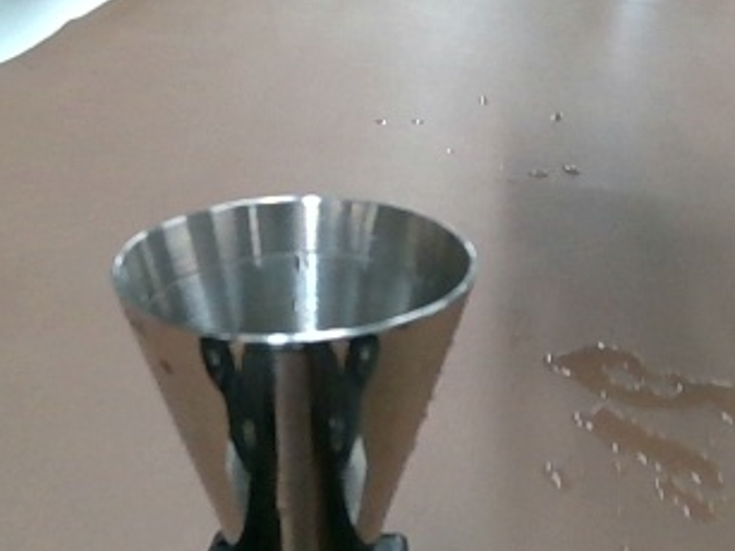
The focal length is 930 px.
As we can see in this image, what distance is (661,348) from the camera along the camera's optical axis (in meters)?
0.501

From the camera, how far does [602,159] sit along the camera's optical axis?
0.722 m

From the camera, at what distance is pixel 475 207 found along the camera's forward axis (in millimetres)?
634

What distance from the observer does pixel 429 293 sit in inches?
5.29

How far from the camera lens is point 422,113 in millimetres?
776

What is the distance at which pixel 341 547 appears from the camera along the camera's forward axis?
129mm

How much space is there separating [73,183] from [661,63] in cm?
61.8

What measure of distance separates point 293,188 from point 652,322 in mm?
254

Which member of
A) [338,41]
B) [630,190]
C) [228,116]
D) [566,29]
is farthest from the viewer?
[566,29]

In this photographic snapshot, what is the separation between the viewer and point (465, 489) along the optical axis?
39.7 cm

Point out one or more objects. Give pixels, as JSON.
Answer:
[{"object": "jigger", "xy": [290, 327]}]

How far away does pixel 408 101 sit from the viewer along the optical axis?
31.33 inches

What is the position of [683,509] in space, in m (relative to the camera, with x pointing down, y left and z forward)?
(0.100, -0.135, 0.397)

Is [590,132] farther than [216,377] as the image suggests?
Yes

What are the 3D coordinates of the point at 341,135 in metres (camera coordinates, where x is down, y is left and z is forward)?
(-0.109, 0.020, 0.721)

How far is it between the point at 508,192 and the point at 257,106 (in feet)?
0.763

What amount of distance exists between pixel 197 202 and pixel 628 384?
0.297 m

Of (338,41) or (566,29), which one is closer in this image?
(338,41)
